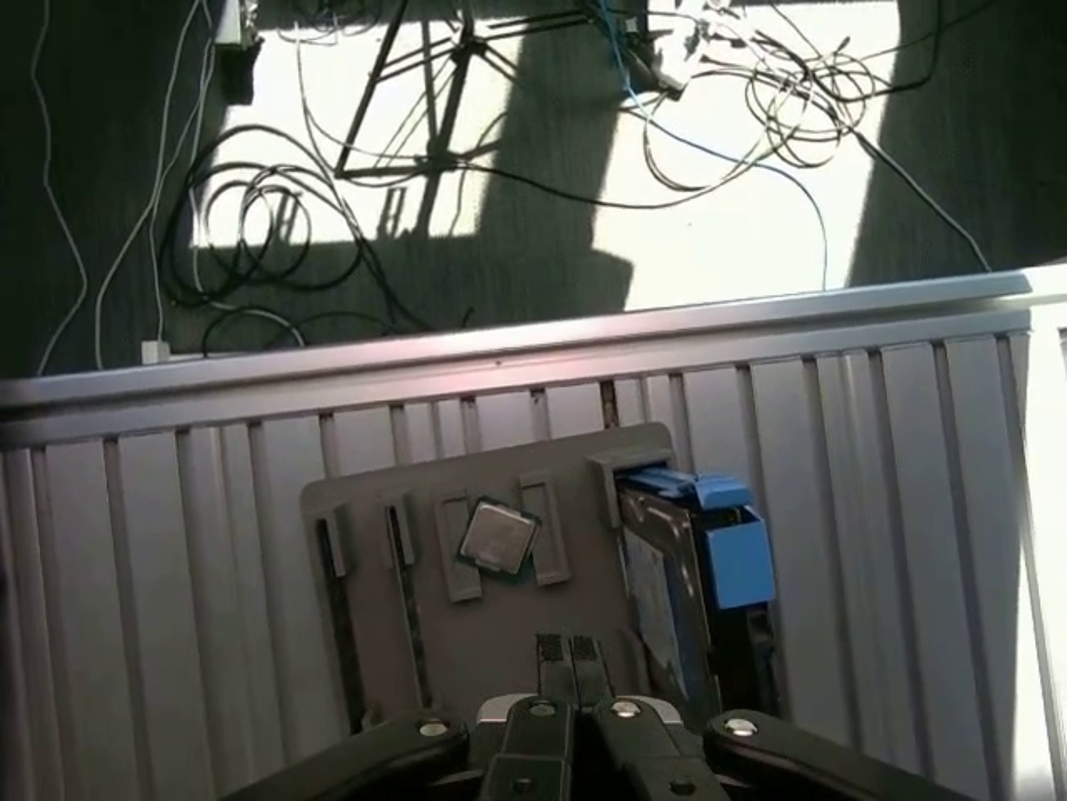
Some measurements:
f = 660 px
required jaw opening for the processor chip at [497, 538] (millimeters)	35
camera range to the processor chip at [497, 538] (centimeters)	35.3
